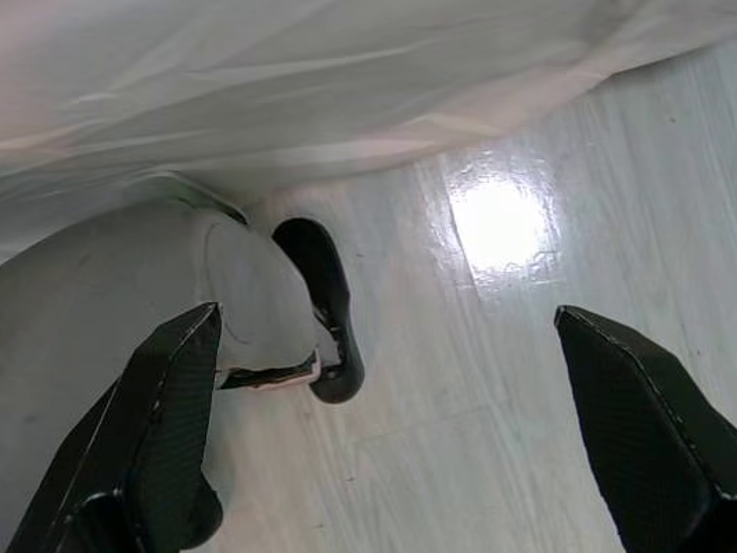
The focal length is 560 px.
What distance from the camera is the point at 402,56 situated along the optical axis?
228mm

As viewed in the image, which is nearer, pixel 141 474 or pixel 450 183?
pixel 141 474

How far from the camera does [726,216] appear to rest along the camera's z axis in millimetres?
560

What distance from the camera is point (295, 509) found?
0.60m

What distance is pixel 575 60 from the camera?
1.054 feet

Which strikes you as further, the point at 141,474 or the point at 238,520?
the point at 238,520

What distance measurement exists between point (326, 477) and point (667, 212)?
17.38 inches

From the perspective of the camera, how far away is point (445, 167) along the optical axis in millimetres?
558

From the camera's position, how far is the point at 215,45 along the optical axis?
16.9 centimetres

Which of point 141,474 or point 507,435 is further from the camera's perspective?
point 507,435

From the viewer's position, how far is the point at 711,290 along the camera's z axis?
57.0 cm

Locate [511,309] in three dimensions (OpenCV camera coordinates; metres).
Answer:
(0.146, 0.033, 0.576)

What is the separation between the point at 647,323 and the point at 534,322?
0.11m

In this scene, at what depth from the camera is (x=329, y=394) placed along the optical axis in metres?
0.58

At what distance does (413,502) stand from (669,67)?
507 mm

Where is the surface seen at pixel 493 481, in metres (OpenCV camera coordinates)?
(0.131, 0.215, 0.599)

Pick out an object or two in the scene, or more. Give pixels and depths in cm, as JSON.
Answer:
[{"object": "floor", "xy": [513, 383], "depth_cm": 58.6}]

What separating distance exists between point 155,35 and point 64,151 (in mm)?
76
